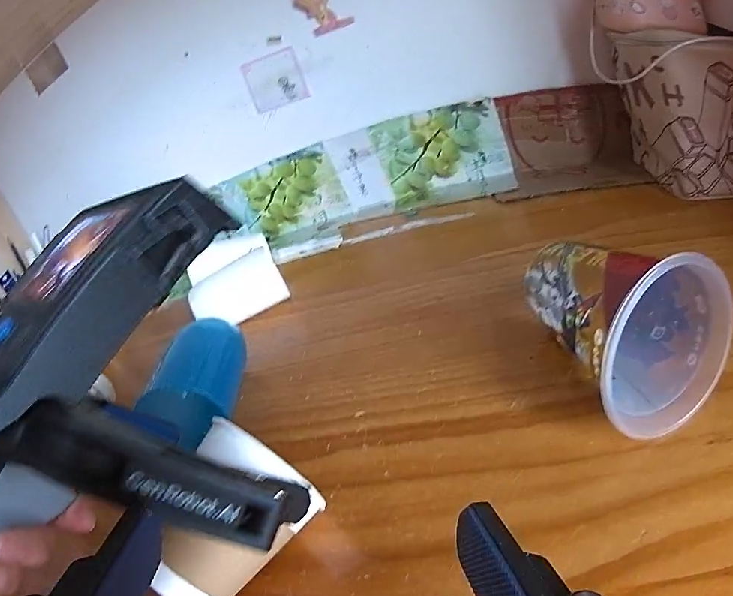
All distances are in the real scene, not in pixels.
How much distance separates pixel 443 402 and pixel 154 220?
0.195 meters

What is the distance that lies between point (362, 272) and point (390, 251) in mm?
39

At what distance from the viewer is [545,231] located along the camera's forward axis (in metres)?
0.398

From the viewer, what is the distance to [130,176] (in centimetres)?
60.7

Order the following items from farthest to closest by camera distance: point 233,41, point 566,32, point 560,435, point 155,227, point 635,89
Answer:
point 233,41 → point 566,32 → point 635,89 → point 560,435 → point 155,227

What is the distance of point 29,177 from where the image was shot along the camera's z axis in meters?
0.616

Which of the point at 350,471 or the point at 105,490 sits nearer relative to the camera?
the point at 105,490

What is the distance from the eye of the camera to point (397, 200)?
1.908 feet

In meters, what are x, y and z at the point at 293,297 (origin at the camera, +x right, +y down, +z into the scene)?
(-0.071, -0.001, 0.452)

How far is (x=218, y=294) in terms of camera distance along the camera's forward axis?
1.367 ft

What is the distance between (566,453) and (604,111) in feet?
1.447

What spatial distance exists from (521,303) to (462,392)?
93 millimetres

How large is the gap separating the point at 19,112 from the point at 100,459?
74.3 centimetres

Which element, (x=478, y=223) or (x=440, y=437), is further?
(x=478, y=223)

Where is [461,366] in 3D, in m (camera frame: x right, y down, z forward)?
(0.060, 0.042, 0.287)

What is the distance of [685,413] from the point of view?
7.53 inches

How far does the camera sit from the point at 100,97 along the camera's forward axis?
54.0cm

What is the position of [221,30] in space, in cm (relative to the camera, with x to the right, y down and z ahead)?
(-16.1, -33.8, 48.4)

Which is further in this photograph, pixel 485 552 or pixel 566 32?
pixel 566 32

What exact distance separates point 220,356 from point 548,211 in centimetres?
33.2

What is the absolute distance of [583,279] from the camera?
0.212 m

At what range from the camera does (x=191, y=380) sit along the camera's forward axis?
28.1cm

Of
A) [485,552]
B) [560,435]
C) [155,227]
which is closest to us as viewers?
[485,552]
